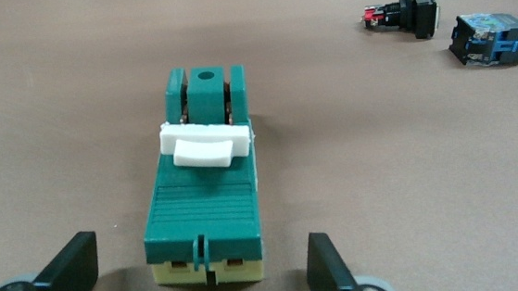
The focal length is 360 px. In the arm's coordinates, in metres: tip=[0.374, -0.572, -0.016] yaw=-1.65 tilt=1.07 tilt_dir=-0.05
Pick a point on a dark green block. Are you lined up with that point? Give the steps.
Dark green block: pixel (203, 187)
Where the gripper would land if it went straight down: (201, 253)
Gap right in the picture ~ 0.004 m
Gap up in the picture ~ 0.004 m
Picture right, in the arm's axes = (cos(yaw), sin(yaw)) = (cos(-1.65), sin(-1.65)) = (-0.079, -0.997)
Picture up, in the arm's axes = (-sin(yaw), cos(yaw)) = (0.997, -0.079)
Move = gap right * picture right + gap up * picture up = 0.004 * (-0.079, -0.997) + 0.004 * (0.997, -0.079) = (0.004, -0.004) m
Goal = tip + move = (0.374, -0.572) + (0.004, -0.004) = (0.378, -0.576) m
Length of the move = sqrt(0.004**2 + (-0.004)**2) = 0.006 m
Lined up (within 0.02 m)? 0.006 < 0.02, so yes
